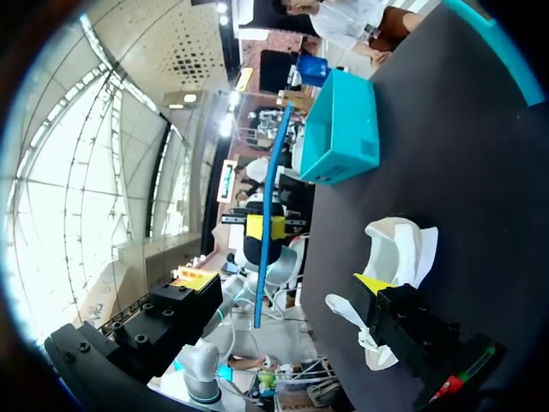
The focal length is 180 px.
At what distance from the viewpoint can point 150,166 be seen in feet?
15.44

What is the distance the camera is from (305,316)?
804mm

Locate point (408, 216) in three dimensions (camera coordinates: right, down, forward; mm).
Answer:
(240, 11, 296)

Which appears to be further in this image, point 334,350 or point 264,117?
point 264,117

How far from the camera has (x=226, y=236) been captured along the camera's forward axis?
7.29 m

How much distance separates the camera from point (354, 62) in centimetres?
199.5

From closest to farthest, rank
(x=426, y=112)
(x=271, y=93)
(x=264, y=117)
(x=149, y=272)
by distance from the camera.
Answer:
(x=426, y=112) < (x=264, y=117) < (x=149, y=272) < (x=271, y=93)

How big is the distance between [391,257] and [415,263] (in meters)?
0.04

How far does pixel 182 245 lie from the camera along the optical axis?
641.0 cm

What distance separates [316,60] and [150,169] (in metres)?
5.80

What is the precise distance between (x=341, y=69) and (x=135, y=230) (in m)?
6.77

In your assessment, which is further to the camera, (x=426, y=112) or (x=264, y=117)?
(x=264, y=117)

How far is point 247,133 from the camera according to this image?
6538 millimetres

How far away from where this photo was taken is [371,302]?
0.08m

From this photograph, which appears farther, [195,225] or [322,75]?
[195,225]

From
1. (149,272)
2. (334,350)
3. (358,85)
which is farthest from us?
(149,272)

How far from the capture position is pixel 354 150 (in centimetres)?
40.0

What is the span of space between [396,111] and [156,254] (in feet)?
22.67

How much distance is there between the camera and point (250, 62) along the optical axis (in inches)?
187.19

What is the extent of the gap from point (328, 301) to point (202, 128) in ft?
24.45

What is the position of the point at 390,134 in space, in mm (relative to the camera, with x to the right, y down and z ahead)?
(257, -189, 363)

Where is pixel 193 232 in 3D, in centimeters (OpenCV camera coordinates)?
(-410.4, 92.5, 719.1)

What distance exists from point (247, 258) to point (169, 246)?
23.277 feet
